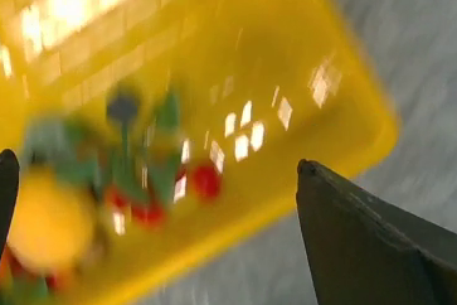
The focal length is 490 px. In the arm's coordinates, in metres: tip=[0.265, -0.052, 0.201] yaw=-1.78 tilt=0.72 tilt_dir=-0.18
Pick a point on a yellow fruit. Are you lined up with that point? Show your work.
Yellow fruit: at (52, 219)
Where the gripper would land if it went straight down: (176, 89)
Error right in the image: about -0.073 m
Error up in the image: about -0.074 m
Image right, in the arm's axes = (cos(yaw), sin(yaw)) = (cos(-1.78), sin(-1.78)) = (-0.208, -0.978)
Image up, in the arm's axes = (-sin(yaw), cos(yaw)) = (0.978, -0.208)
Move = error right * image right + error up * image up = -0.073 * (-0.208, -0.978) + (-0.074) * (0.978, -0.208) = (-0.057, 0.087) m
New position = tip + move = (0.265, -0.052) + (-0.057, 0.087) = (0.208, 0.035) m
Length of the move = sqrt((-0.057)^2 + 0.087^2) = 0.104 m
Lined up (within 0.02 m)? 0.104 >= 0.02, so no
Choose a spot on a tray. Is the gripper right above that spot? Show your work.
Tray: at (304, 43)
Where the gripper would land if it went straight down: (176, 89)
Error right in the image: about 0.083 m
Error up in the image: about 0.032 m
Image right, in the arm's axes = (cos(yaw), sin(yaw)) = (cos(-1.78), sin(-1.78)) = (-0.208, -0.978)
Image up, in the arm's axes = (-sin(yaw), cos(yaw)) = (0.978, -0.208)
Move = error right * image right + error up * image up = 0.083 * (-0.208, -0.978) + 0.032 * (0.978, -0.208) = (0.014, -0.088) m
New position = tip + move = (0.265, -0.052) + (0.014, -0.088) = (0.279, -0.140) m
Length of the move = sqrt(0.014^2 + (-0.088)^2) = 0.089 m
Lined up (within 0.02 m)? 0.089 >= 0.02, so no
